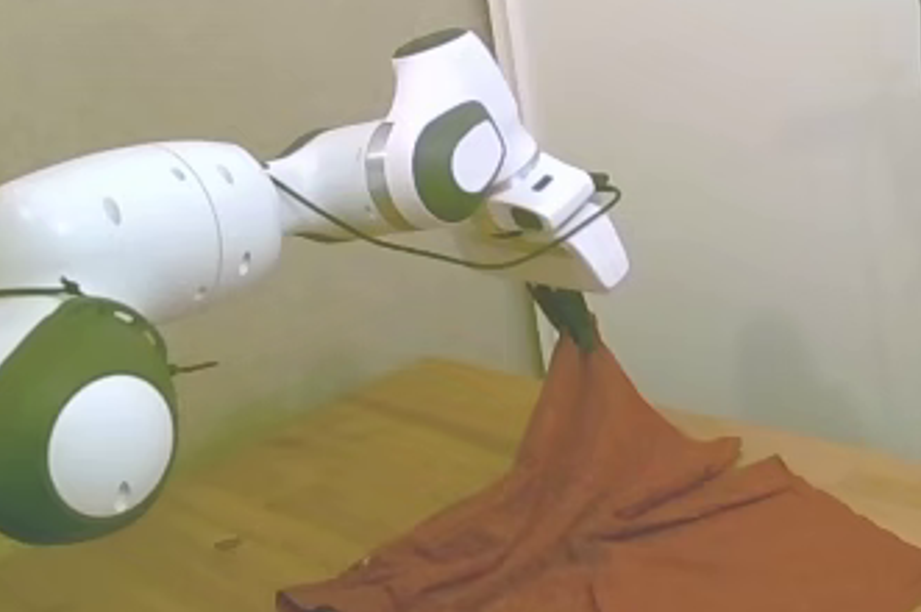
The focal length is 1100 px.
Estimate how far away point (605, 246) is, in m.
0.949
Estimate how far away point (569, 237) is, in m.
0.932
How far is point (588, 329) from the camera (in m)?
1.066
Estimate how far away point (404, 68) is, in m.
0.891
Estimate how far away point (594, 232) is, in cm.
94.2
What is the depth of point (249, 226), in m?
0.665
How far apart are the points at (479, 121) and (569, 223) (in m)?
0.125
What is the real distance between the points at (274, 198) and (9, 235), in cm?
16.0
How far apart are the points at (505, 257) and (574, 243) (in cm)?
12.5
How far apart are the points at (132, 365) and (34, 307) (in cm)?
6.3
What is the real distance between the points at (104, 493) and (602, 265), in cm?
49.8
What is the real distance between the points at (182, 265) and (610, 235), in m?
0.412
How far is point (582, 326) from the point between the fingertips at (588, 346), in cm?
3.4
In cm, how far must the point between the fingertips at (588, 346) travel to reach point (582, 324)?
3.7
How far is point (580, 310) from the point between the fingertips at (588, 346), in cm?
5.3
